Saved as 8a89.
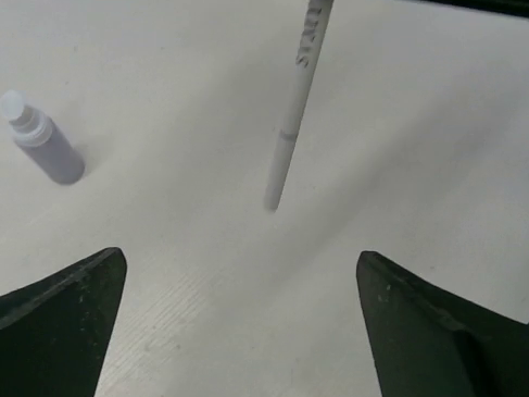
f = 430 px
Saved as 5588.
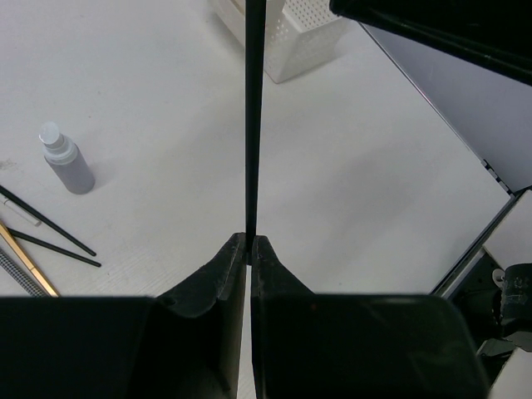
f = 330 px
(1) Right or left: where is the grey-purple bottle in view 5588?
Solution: left
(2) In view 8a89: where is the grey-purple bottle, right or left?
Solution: left
